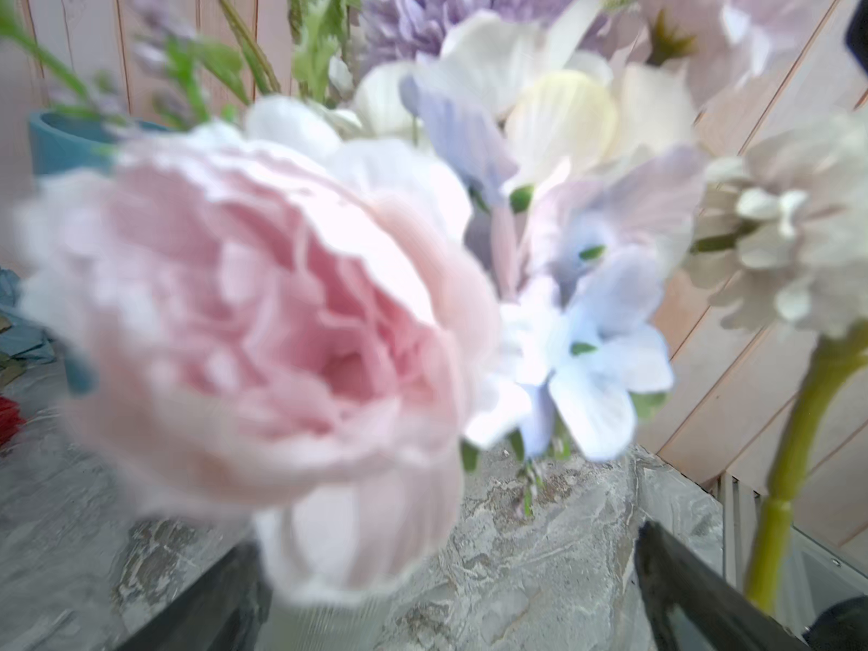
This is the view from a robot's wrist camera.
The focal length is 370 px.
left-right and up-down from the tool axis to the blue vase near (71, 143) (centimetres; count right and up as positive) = (-19, 9)
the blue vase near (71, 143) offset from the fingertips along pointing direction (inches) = 6
